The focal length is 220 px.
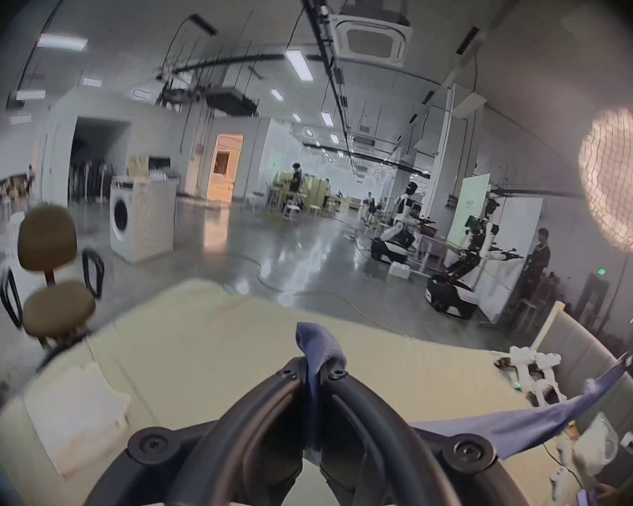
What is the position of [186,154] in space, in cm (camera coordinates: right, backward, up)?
(-406.1, -568.7, 316.1)

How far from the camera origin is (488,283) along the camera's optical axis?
255.5 cm

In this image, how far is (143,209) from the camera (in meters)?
1.626

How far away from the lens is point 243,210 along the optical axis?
5589 mm

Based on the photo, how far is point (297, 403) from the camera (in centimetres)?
7.7

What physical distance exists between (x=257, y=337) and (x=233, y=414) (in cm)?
67.9

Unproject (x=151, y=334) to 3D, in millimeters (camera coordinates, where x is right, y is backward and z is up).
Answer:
(-520, -525, -247)

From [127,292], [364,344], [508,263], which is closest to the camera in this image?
[364,344]

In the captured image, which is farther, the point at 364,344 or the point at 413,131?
the point at 413,131

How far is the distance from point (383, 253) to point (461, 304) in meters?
1.739

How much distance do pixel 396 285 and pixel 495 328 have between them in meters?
1.557

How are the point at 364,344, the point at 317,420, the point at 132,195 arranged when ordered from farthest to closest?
the point at 132,195
the point at 364,344
the point at 317,420

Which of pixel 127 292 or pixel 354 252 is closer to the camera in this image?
pixel 127 292

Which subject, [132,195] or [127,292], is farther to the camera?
[132,195]

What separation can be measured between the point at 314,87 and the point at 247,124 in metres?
2.296

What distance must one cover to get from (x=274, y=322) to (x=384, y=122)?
25.675ft

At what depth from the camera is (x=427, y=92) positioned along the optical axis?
4.853 metres

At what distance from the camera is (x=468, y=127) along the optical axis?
14.457 ft

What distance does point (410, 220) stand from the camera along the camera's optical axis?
3584mm

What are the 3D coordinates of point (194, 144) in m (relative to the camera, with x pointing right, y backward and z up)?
(-3.781, -5.629, 3.440)

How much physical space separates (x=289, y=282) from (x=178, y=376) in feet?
5.901

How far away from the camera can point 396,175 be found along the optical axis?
644.0 cm

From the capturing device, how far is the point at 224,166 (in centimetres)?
633.4
